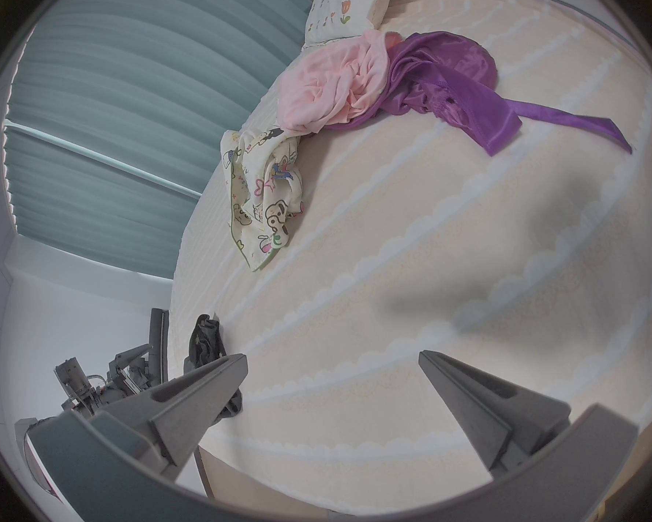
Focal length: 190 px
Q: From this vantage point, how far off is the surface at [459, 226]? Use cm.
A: Looks like 12.4 cm.
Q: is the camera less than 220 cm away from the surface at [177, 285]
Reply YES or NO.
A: YES.
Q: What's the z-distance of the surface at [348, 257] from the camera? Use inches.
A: About 7.4 in from the camera.
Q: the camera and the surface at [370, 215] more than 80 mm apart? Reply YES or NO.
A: YES.
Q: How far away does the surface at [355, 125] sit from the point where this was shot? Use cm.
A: Maybe 21.3 cm.
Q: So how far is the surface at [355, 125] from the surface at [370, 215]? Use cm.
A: It's about 13.5 cm.
